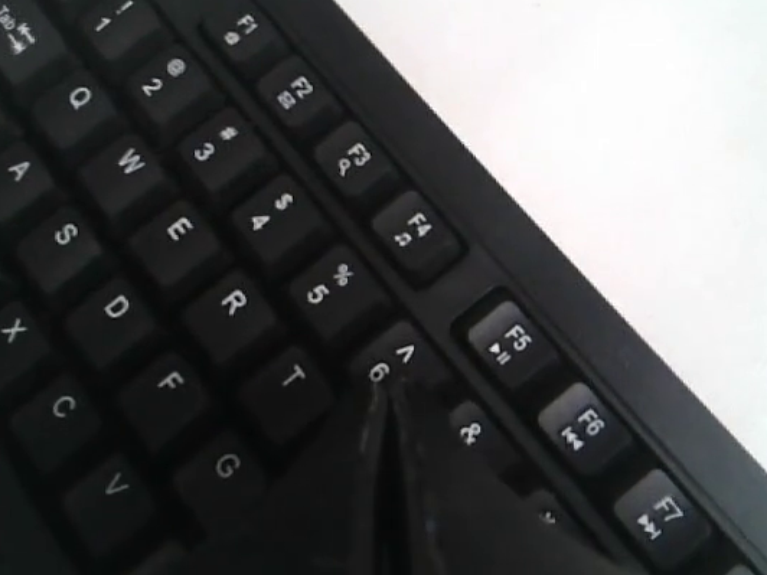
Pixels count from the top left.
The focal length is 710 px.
- The keyboard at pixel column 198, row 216 - right of the hand or not?
- No.
- How far into the scene is the keyboard, counting from the camera? Tell me briefly.
- The keyboard is at a depth of 0.143 metres.
- Find the gripper-frame vertical offset from the pointing axis to the keyboard. Use a full sentence.
- For the arm to point straight at the keyboard, its up/down shift in the gripper's own frame is 0.034 metres up.
